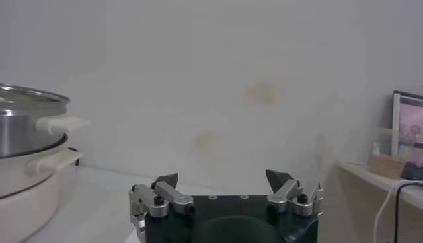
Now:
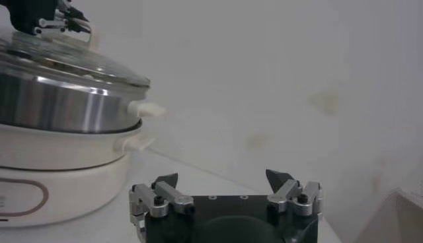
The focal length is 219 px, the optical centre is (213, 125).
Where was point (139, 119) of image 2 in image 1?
[64, 135]
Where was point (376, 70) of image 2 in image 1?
[300, 56]
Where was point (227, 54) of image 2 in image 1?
[160, 57]
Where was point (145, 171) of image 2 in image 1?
[88, 190]
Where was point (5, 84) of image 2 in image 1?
out of view
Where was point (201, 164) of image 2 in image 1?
[153, 172]
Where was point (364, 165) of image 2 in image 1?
[306, 145]
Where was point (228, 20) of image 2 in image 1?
[155, 24]
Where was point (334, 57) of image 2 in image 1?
[262, 48]
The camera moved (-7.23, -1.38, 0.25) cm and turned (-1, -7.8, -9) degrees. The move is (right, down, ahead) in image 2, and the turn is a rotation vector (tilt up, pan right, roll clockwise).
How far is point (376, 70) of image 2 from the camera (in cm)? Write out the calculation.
Match in image 1: (300, 56)
Lens distortion: small
Corrected for the turn = (300, 56) rotated by (1, 7.8, 9) degrees = (348, 65)
Parallax in x = 348 − 376 = -28 px
Pixels from centre = 348 − 213 = 135 px
Depth = (focal length × move right − pixels from centre × move ahead) / parallax = (219 × (-7.23) − 135 × 0.25) / (-28) = (-1583.37 − 33.75) / (-28) = -1617.12 / (-28) = 57.8 cm
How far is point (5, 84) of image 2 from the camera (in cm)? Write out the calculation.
Match in image 1: out of view, so can't triangulate
Depth ≈ 23.4 cm
